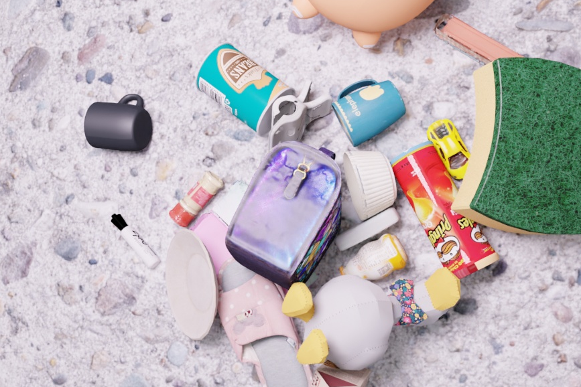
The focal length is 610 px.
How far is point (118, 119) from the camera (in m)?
1.08
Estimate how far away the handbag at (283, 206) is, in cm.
95.3
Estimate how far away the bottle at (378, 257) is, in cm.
100.5
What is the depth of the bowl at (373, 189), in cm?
99.8
